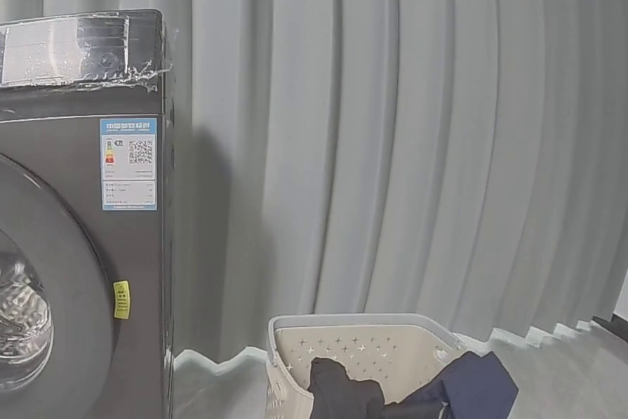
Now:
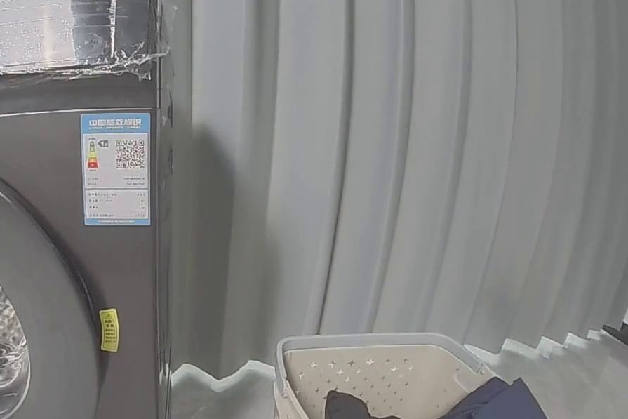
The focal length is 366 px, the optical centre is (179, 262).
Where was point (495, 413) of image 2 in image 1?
[465, 378]
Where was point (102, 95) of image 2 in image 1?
[117, 103]
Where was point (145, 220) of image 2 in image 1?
[153, 206]
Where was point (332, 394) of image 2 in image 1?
[316, 359]
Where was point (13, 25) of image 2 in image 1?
[43, 45]
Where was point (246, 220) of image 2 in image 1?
[242, 213]
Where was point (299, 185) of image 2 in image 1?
[291, 181]
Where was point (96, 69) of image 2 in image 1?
[113, 83]
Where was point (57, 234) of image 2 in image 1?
[80, 217]
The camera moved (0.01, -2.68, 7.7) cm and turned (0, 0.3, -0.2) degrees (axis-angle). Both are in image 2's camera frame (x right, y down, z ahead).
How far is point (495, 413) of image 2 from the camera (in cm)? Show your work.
Match in image 1: (465, 378)
Lens distortion: too large to triangulate
Depth by eye ~ 37.5 cm
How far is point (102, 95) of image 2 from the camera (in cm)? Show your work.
Match in image 1: (117, 103)
Lens distortion: too large to triangulate
Depth by eye ~ 31.9 cm
